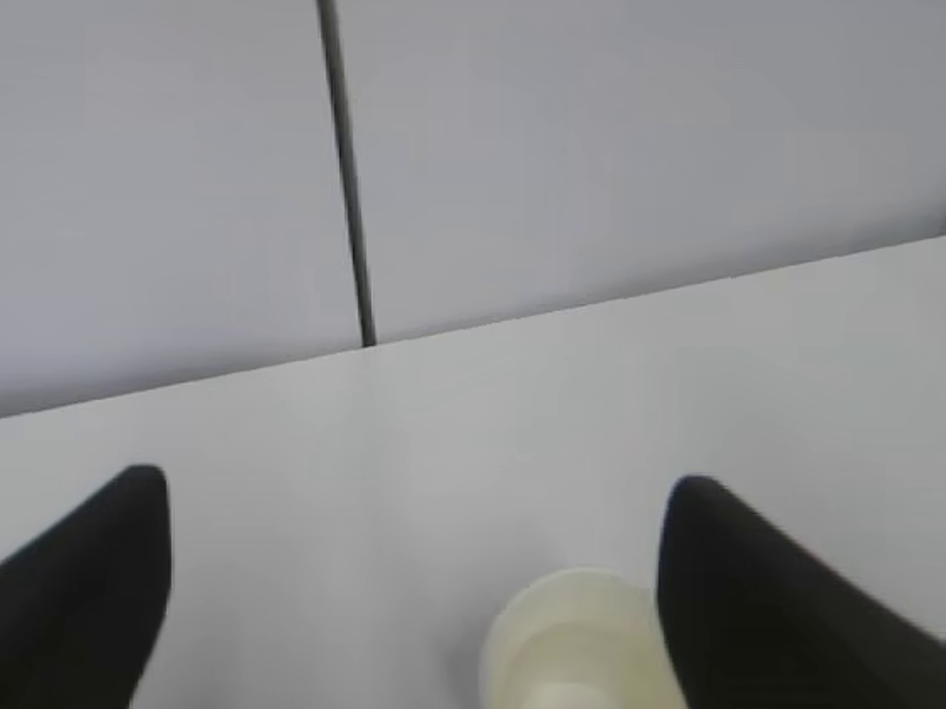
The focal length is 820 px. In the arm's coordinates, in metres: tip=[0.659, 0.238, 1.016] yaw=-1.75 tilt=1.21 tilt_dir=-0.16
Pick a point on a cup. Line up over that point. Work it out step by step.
Cup: at (567, 656)
Where the gripper would land: below the picture
Error right in the picture ≈ 0.050 m
Error up in the picture ≈ 0.070 m
Picture right, in the arm's axes = (cos(yaw), sin(yaw)) = (cos(-1.75), sin(-1.75)) = (-0.178, -0.984)
Picture up, in the arm's axes = (-sin(yaw), cos(yaw)) = (0.984, -0.178)
Move = error right × picture right + error up × picture up = 0.050 × (-0.178, -0.984) + 0.070 × (0.984, -0.178) = (0.060, -0.062) m
Goal = tip + move = (0.659, 0.238) + (0.060, -0.062) = (0.719, 0.176) m
Distance to move = √(0.060² + (-0.062)²) = 0.086 m
Already lined up (within 0.02 m)? 0.086 ≥ 0.02, so no
